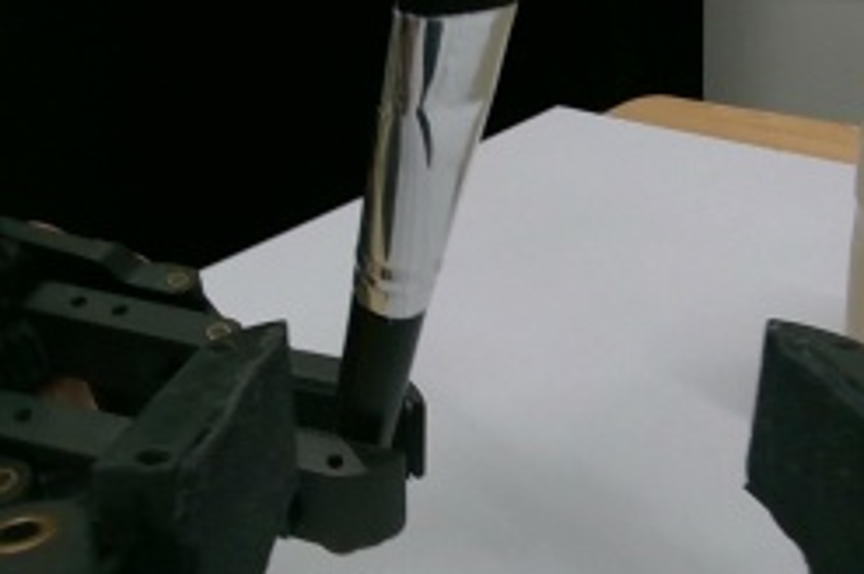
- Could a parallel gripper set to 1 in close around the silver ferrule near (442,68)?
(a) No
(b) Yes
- b
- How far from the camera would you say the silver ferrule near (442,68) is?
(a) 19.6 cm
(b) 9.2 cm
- b
